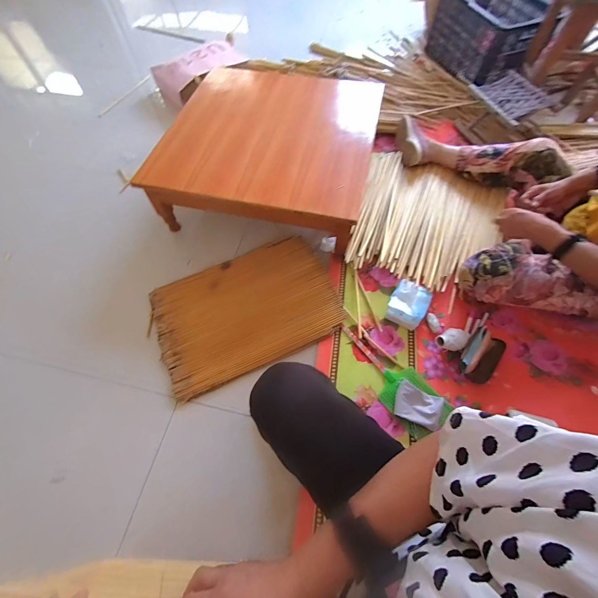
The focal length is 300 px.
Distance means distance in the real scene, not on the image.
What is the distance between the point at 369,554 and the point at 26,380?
125.1 centimetres

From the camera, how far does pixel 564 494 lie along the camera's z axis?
0.623 feet

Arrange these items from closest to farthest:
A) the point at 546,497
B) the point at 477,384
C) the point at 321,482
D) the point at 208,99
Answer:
1. the point at 546,497
2. the point at 321,482
3. the point at 477,384
4. the point at 208,99

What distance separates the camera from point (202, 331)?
36.78 inches

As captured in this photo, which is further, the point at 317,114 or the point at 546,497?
the point at 317,114

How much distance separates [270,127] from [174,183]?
1.275 feet

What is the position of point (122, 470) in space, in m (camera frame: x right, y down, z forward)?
(-0.629, 0.612, 1.070)

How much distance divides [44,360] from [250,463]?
866mm

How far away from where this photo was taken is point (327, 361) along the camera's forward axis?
35.59 inches

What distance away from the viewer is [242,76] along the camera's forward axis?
124.4cm

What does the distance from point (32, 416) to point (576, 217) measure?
192.2cm

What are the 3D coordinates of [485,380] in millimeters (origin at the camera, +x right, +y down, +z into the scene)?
(544, 239, 878)

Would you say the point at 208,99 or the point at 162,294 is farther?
the point at 208,99

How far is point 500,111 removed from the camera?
128.2 cm

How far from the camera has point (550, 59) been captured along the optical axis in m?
1.522

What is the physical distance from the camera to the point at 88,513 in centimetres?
97.6

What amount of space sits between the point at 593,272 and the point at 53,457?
168.6cm

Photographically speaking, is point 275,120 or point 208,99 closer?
point 275,120

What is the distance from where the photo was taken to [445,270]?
3.370ft

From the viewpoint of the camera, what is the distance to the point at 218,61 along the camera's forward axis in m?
1.502

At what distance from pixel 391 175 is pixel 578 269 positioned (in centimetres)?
72.8

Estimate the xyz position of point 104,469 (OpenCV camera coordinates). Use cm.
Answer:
(-67.7, 59.3, 104.5)

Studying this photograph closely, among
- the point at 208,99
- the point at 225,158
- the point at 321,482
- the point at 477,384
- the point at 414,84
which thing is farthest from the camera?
the point at 414,84
